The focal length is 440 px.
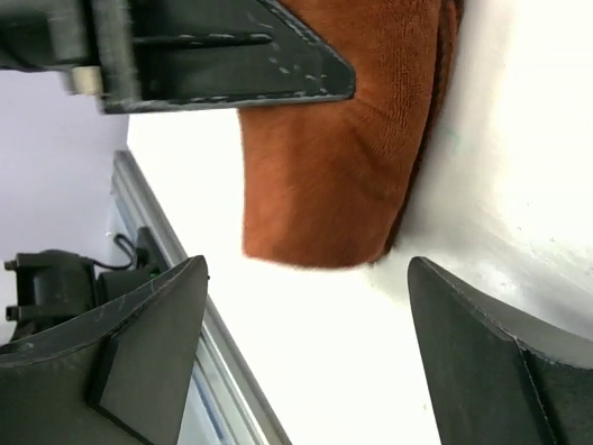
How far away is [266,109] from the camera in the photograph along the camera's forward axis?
16.5 cm

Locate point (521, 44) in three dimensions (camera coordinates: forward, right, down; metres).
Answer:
(0.156, 0.082, -0.065)

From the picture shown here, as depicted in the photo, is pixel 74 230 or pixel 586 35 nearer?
pixel 586 35

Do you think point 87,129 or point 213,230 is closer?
point 213,230

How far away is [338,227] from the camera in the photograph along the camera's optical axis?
0.168 m

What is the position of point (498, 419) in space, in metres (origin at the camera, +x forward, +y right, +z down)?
(0.080, 0.037, 0.036)

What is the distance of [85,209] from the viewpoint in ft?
2.373

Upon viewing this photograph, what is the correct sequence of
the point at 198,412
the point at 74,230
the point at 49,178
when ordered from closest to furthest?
the point at 198,412, the point at 49,178, the point at 74,230

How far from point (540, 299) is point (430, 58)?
97 mm

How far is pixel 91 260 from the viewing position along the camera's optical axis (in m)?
0.467

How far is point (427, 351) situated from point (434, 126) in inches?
4.08

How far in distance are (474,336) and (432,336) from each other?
32 millimetres

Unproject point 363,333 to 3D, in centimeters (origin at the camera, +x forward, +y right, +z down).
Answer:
(23.5, 3.6, 5.9)

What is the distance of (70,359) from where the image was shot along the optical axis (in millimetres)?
69

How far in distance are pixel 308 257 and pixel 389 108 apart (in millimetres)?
63

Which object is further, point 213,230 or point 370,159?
point 213,230

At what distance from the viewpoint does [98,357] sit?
76mm

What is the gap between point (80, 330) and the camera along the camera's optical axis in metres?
0.087

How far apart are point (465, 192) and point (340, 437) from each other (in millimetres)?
162

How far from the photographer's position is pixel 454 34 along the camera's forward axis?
0.172 m

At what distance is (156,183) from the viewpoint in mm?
544

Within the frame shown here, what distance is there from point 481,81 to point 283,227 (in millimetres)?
97

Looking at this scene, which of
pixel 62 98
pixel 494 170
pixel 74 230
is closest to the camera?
pixel 494 170
